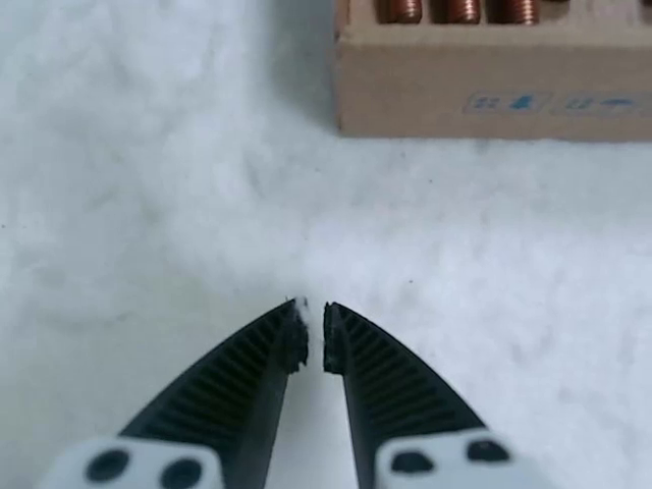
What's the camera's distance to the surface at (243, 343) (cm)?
11.6 cm.

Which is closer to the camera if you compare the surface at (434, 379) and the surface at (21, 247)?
The surface at (434, 379).

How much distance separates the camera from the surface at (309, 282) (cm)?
17.0 cm.

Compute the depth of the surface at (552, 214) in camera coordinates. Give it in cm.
16.9 cm.

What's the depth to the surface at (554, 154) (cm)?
17.2 cm.

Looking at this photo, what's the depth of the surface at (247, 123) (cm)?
17.9 cm.

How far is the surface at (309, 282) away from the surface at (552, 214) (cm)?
9.3 cm.

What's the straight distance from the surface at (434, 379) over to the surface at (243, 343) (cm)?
4.8 cm.

